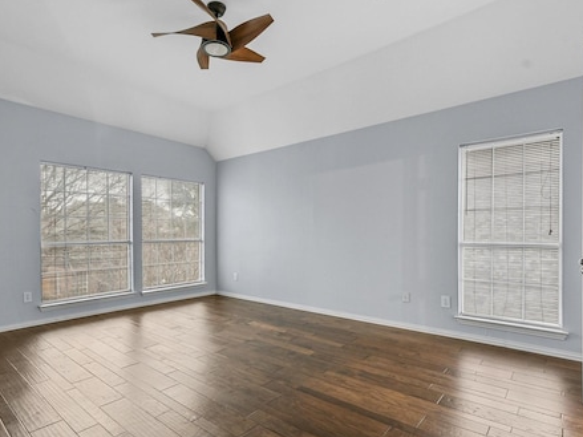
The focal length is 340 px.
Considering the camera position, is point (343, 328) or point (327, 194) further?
point (327, 194)

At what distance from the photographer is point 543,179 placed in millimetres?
3661

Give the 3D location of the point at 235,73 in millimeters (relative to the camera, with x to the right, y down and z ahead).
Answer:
(-726, -1790, 4237)

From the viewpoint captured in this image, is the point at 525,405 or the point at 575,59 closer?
the point at 525,405

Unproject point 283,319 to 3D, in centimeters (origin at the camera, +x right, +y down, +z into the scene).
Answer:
(-14, 138, 453)

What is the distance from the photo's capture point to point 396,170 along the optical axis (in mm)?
4389

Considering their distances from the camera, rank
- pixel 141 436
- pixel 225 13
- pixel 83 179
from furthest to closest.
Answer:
pixel 83 179
pixel 225 13
pixel 141 436

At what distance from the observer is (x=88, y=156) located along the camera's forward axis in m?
4.45

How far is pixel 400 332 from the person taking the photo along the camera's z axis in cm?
406

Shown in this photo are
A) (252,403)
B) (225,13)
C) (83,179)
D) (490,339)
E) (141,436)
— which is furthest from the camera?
(83,179)

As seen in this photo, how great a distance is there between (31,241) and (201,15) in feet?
10.8

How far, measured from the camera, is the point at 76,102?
416 centimetres

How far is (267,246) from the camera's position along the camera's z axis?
5638 millimetres

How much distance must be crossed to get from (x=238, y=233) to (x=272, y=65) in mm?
2968

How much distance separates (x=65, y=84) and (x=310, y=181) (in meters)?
3.45

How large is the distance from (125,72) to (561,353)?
18.0 feet

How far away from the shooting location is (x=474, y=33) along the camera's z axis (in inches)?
134

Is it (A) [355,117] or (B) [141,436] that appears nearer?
(B) [141,436]

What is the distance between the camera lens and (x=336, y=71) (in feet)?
13.7

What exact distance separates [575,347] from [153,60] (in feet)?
16.8

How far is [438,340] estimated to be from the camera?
12.5 feet

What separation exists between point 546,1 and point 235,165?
4376mm

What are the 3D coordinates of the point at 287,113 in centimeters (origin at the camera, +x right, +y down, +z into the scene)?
(-10, -149, 495)
